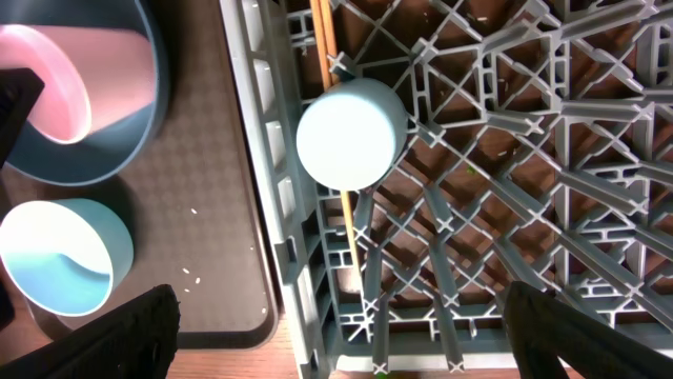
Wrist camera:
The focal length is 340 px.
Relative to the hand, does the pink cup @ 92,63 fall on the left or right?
Left.
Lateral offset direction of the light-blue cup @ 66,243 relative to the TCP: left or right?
Left.
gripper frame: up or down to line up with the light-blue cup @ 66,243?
Down.
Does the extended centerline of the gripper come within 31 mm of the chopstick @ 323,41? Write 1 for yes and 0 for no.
0
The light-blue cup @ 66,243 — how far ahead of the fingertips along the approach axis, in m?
0.237 m.
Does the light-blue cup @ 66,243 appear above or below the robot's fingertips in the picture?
Above.
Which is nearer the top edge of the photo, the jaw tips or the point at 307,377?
The jaw tips.
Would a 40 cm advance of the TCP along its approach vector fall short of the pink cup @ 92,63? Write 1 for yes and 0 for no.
0
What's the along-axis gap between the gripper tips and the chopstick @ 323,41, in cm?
20.9 cm.
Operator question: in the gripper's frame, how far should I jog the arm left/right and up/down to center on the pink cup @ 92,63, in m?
Left by 0.171 m, up by 0.052 m.
